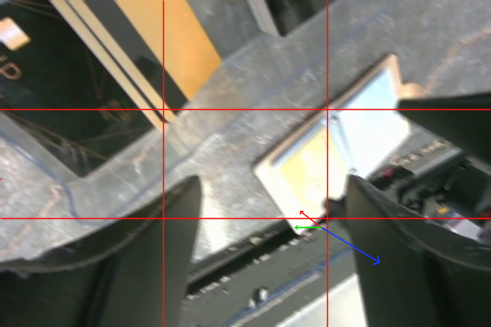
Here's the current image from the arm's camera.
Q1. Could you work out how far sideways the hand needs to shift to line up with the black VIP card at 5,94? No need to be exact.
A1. Left by 12 centimeters.

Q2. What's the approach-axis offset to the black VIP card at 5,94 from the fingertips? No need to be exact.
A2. Approx. 3 centimeters.

